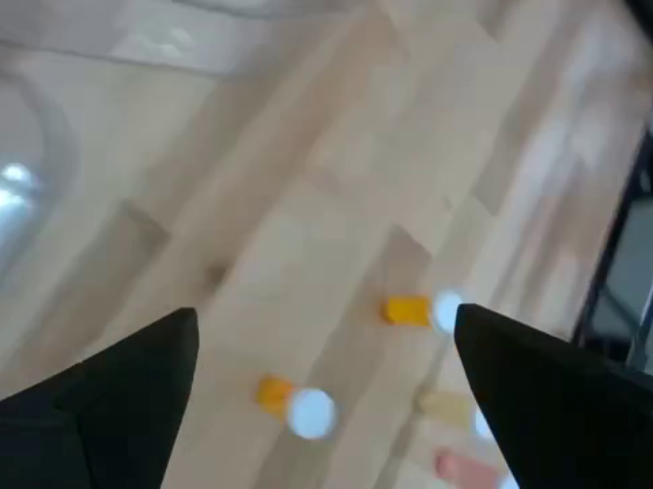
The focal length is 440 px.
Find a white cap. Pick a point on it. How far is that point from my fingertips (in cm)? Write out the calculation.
Where the fingertips would meet: pixel (325, 325), depth ≈ 11.0 cm
White cap: pixel (309, 413), depth ≈ 23.5 cm
Ahead = object depth - fingertip depth = 23.5 - 11.0 = 12.5 cm
Right of the fingertips ≈ 0.3 cm
Down from the fingertips ≈ 6.9 cm
Total distance = √(ahead² + right² + down²) = √(12.5² + 0.3² + 6.9²) = 14.3 cm
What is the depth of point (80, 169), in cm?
25.9
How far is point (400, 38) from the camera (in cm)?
37.6
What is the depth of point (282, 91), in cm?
32.2
